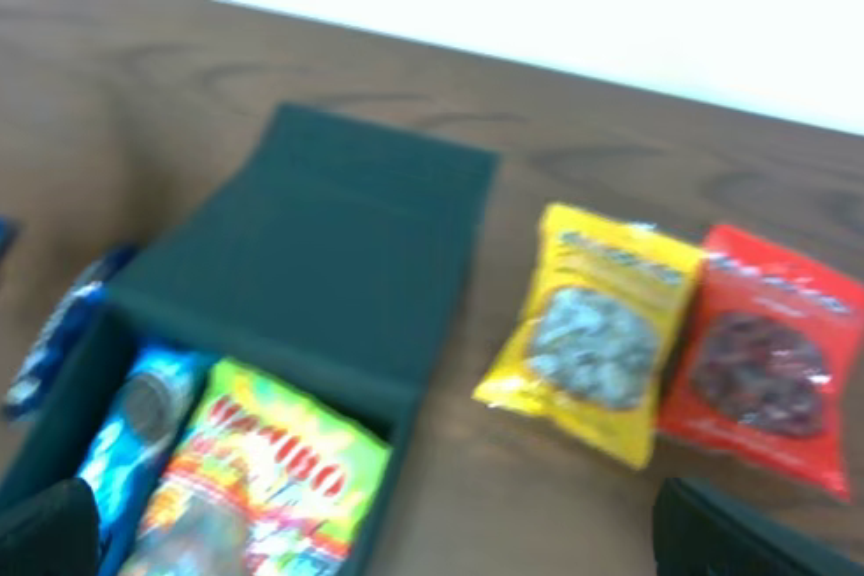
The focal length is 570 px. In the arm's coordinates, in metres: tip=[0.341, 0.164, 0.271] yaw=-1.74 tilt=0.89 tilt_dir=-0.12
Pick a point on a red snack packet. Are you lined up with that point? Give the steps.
Red snack packet: pixel (768, 359)
Spot straight below the gripper: (390, 573)
Error right in the picture ≈ 0.241 m
Error up in the picture ≈ 0.124 m
Picture right, in the arm's axes = (cos(yaw), sin(yaw)) = (cos(-1.74), sin(-1.74)) = (-0.168, -0.986)
Picture up, in the arm's axes = (-sin(yaw), cos(yaw)) = (0.986, -0.168)
Move = error right * picture right + error up * picture up = 0.241 * (-0.168, -0.986) + 0.124 * (0.986, -0.168) = (0.082, -0.258) m
Goal = tip + move = (0.341, 0.164) + (0.082, -0.258) = (0.423, -0.094) m
Length of the move = sqrt(0.082^2 + (-0.258)^2) = 0.271 m
Lined up (within 0.02 m)? 0.271 >= 0.02, so no
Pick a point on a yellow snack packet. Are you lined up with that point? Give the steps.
Yellow snack packet: pixel (601, 334)
Spot straight below the gripper: (390, 573)
Error right in the picture ≈ 0.140 m
Error up in the picture ≈ 0.144 m
Picture right, in the arm's axes = (cos(yaw), sin(yaw)) = (cos(-1.74), sin(-1.74)) = (-0.168, -0.986)
Picture up, in the arm's axes = (-sin(yaw), cos(yaw)) = (0.986, -0.168)
Move = error right * picture right + error up * picture up = 0.140 * (-0.168, -0.986) + 0.144 * (0.986, -0.168) = (0.118, -0.162) m
Goal = tip + move = (0.341, 0.164) + (0.118, -0.162) = (0.459, 0.002) m
Length of the move = sqrt(0.118^2 + (-0.162)^2) = 0.200 m
Lined up (within 0.02 m)? 0.200 >= 0.02, so no
